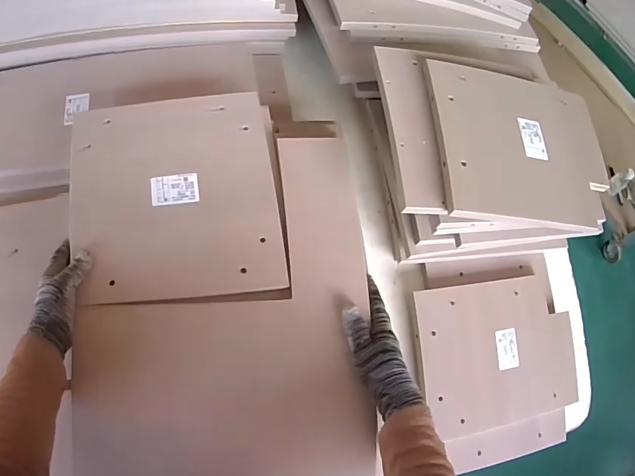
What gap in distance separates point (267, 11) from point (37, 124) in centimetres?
42.0

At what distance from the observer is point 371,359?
1.696 ft

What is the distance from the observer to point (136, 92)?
713 millimetres

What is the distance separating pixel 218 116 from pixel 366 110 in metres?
0.27

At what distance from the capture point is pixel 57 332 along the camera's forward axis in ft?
1.48

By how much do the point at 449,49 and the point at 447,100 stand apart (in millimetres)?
219

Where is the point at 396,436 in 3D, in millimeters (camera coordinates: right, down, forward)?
(95, 206, 464)

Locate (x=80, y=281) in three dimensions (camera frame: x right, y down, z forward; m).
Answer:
(-0.275, 0.050, 0.493)

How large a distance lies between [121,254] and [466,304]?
0.51 m

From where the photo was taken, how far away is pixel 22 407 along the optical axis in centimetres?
34.3

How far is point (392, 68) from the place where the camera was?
0.62 m

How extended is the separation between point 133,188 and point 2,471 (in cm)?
38.1

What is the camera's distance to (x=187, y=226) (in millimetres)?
558

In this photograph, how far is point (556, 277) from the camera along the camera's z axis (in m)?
0.77

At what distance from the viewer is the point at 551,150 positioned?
60.3cm

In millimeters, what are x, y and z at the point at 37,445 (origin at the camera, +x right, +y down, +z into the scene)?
(-248, 196, 342)

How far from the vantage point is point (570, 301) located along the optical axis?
761 mm
